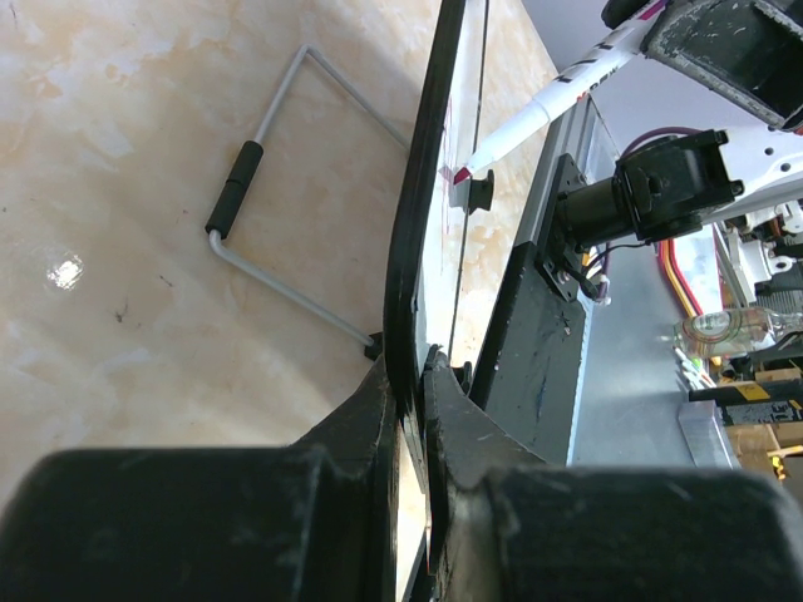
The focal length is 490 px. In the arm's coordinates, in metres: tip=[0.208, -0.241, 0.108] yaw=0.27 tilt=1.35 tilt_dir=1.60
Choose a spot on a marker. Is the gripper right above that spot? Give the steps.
Marker: pixel (617, 49)
Where the gripper would land: (248, 403)
Offset right in the image ≈ 0.016 m
Offset up in the image ≈ 0.087 m
Image right, in the arm's axes = (cos(yaw), sin(yaw)) = (cos(0.27), sin(0.27)) = (0.964, 0.267)
Image up, in the arm's axes = (-sin(yaw), cos(yaw)) = (-0.267, 0.964)
Move = offset right · image right + offset up · image up = 0.016 · (0.964, 0.267) + 0.087 · (-0.267, 0.964) = (-0.008, 0.088) m
New position = tip + move = (0.208, -0.241) + (-0.008, 0.088) = (0.200, -0.153) m
Distance to move = √((-0.008)² + 0.088²) = 0.088 m
Lined up (within 0.02 m)? 0.088 ≥ 0.02, so no
